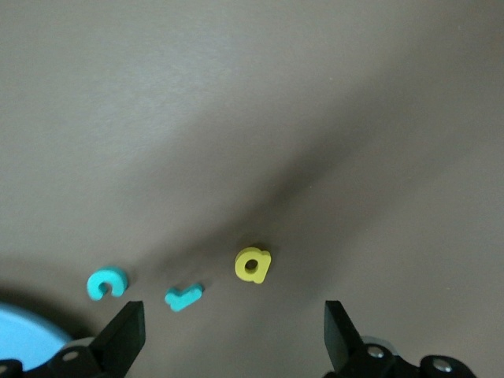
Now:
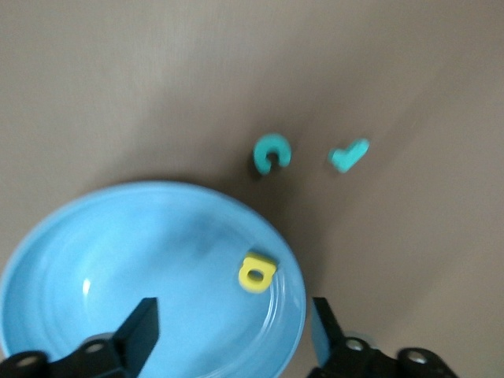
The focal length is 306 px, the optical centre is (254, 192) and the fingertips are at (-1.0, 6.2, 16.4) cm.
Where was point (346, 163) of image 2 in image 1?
[178, 305]
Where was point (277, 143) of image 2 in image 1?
[111, 279]
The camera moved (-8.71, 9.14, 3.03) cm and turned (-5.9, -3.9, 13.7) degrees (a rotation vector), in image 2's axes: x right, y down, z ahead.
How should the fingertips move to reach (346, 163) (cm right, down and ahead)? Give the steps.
Match in image 1: (178, 305)
Lens distortion: small
Without the rotation = (178, 305) rotated by (5.9, 3.9, -13.7) degrees = (226, 281)
Disparity in x = 226 - 346 = -120 px
Pixels from centre = 226 - 254 = -28 px
Depth = (focal length × move right - pixels from centre × move ahead) / disparity = (306 × (-8.71) - (-28) × 3.03) / (-120) = (-2665.26 - (-84.84)) / (-120) = -2580.42 / (-120) = 21.5 cm
Right of the camera = (x - centre x) × depth / focal length = (346 - 254) × 21.5 / 306 = 6.5 cm
Down from the camera = (y - centre y) × depth / focal length = (163 - 192) × 21.5 / 306 = -2.0 cm
Offset = (right, down, depth) - fingertips = (6.5, -2.0, 21.5) - (-1.0, 6.2, 16.4) = (7.5, -8.2, 5.1) cm
If I closed now, would that point be between the fingertips? no
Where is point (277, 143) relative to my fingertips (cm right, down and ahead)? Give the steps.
Match in image 1: (111, 279)
Lens distortion: small
Without the rotation = (111, 279) rotated by (5.9, 3.9, -13.7) degrees = (158, 271)
Disparity in y = 271 - 143 = 128 px
Pixels from centre = 271 - 192 = 79 px
Depth = (focal length × move down - pixels from centre × move ahead) / disparity = (306 × 9.14 - 79 × 3.03) / 128 = (2796.84 - 239.37) / 128 = 2557.47 / 128 = 20.0 cm
Right of the camera = (x - centre x) × depth / focal length = (277 - 254) × 20.0 / 306 = 1.5 cm
Down from the camera = (y - centre y) × depth / focal length = (143 - 192) × 20.0 / 306 = -3.2 cm
Offset = (right, down, depth) - fingertips = (1.5, -3.2, 20.0) - (-1.0, 6.2, 16.4) = (2.5, -9.4, 3.6) cm
If I closed now, would that point be between the fingertips? no
